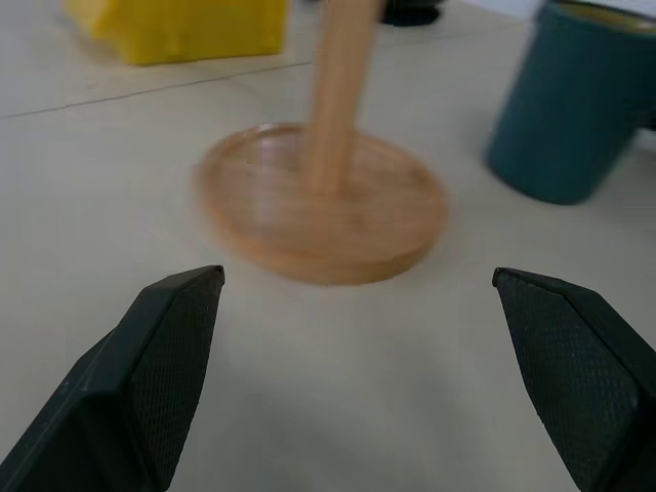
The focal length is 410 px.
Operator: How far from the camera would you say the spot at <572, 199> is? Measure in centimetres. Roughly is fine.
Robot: 25 cm
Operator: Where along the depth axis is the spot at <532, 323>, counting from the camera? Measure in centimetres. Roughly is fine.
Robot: 9 cm
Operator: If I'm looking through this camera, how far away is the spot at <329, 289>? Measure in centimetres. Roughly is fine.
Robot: 18 cm
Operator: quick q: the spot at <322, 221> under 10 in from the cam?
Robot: yes
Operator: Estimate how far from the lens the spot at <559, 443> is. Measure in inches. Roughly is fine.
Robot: 3 in
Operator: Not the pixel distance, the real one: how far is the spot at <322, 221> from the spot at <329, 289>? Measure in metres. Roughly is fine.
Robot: 0.04 m
